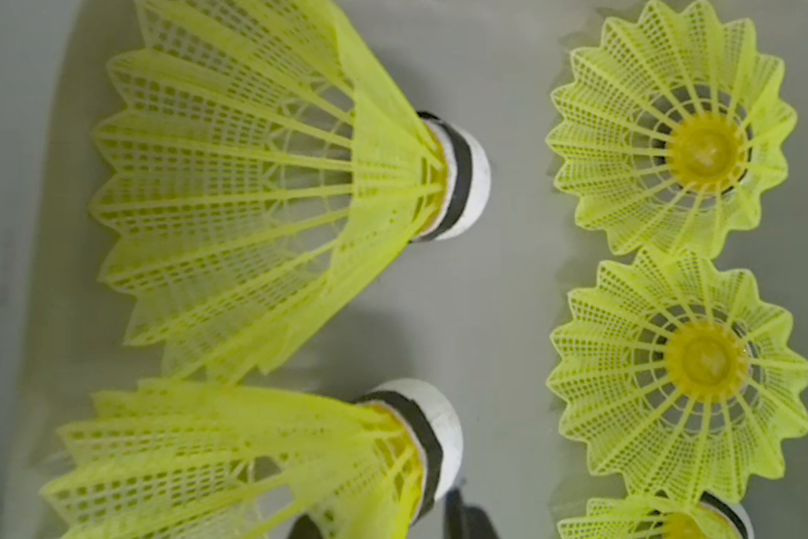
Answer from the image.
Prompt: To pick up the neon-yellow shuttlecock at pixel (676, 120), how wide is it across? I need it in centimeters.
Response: 5.8

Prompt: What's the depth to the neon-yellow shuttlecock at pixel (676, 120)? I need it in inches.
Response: 7.6

